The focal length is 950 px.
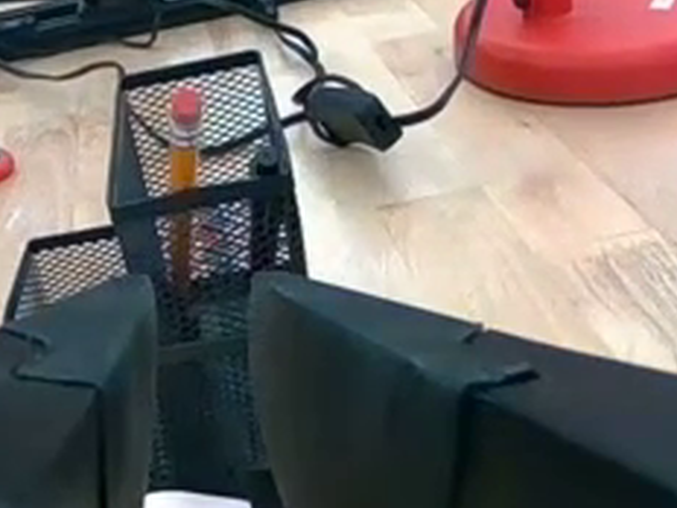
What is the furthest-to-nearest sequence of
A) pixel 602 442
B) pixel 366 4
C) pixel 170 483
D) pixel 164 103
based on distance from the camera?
pixel 366 4
pixel 164 103
pixel 170 483
pixel 602 442

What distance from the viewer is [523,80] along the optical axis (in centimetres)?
50.8

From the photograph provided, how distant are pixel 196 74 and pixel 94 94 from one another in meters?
0.28

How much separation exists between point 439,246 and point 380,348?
338 millimetres

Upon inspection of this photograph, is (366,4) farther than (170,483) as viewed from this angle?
Yes

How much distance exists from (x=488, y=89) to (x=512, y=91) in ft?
0.05

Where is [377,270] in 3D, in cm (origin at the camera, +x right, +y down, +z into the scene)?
(1.3, 0.6, 40.1)

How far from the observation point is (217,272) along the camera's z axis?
0.28 meters

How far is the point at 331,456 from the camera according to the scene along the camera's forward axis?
8.5cm

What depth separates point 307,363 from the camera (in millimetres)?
88

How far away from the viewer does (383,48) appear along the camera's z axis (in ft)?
1.97

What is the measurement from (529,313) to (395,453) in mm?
304

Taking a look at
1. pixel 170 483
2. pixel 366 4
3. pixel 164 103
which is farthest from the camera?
pixel 366 4

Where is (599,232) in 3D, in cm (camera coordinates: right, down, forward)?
(10.0, -1.0, 41.2)

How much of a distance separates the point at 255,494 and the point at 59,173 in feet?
0.89

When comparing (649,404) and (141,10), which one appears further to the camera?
(141,10)

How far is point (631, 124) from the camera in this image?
0.48 m

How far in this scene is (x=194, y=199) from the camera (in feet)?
0.88

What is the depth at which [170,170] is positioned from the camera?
35.1 centimetres

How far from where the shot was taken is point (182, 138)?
1.149ft

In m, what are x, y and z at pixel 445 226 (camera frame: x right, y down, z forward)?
(0.042, -0.013, 0.426)

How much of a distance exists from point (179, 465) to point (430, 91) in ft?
0.99

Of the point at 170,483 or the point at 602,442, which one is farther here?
the point at 170,483
